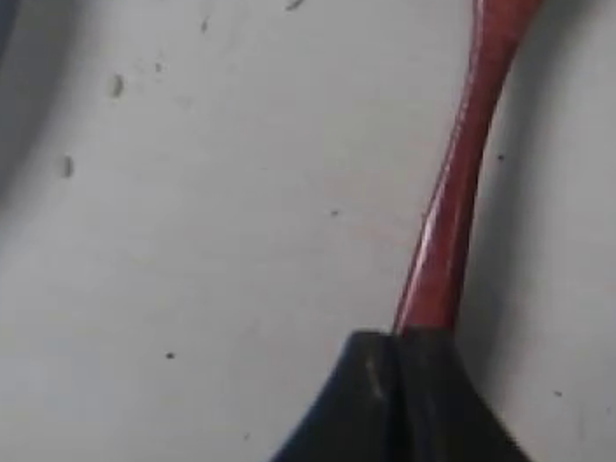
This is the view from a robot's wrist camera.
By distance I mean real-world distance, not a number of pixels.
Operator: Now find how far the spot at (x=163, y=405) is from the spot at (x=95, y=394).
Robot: Roughly 15 mm.
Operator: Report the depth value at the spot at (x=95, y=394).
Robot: Roughly 196 mm.
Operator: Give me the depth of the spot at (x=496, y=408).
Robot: Roughly 182 mm.
